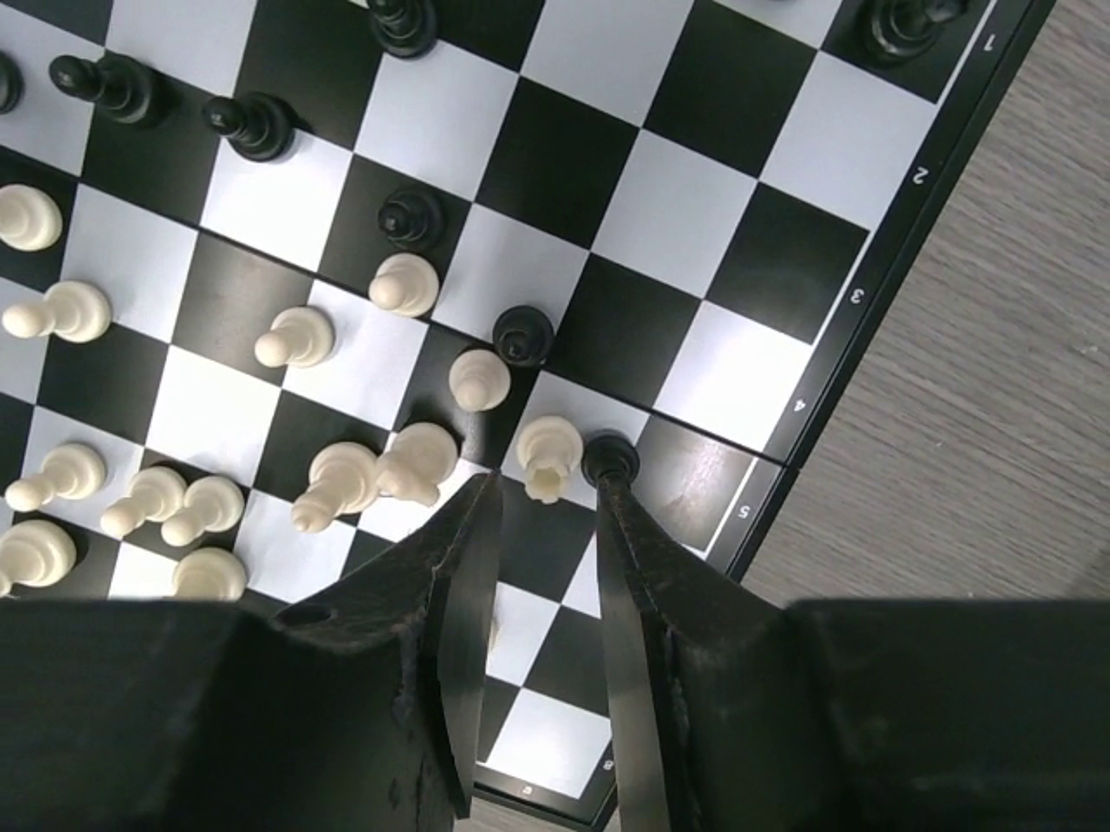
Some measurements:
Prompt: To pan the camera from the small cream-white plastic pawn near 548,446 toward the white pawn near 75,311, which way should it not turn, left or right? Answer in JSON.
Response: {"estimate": "right"}

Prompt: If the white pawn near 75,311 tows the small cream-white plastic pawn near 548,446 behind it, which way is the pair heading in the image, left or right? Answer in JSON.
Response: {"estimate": "left"}

